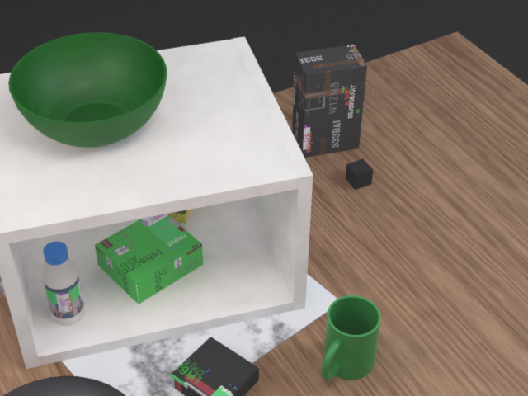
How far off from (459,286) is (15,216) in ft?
2.060

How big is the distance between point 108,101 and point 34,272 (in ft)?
0.907

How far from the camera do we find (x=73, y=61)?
1.212m

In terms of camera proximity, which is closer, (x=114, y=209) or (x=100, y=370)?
(x=114, y=209)

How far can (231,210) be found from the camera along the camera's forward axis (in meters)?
1.400

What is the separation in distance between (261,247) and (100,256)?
0.232 m

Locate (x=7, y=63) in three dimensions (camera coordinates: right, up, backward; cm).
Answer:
(-87.4, 46.0, -315.1)

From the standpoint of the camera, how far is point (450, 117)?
160.4cm

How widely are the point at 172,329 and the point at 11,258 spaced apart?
0.260 metres

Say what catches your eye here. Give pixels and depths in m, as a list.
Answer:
- box (214, 372): 1.167 m
- block (359, 174): 1.446 m

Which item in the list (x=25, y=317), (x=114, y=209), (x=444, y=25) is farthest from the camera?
(x=444, y=25)

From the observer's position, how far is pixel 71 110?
1.199 meters

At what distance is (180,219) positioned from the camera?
1.374 meters

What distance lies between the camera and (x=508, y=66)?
3.159 metres

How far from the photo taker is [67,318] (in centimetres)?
122.4

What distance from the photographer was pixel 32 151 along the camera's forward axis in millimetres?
1145

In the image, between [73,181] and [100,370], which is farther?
[100,370]

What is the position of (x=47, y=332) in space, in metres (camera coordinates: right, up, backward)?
(-0.287, -0.178, -1.226)
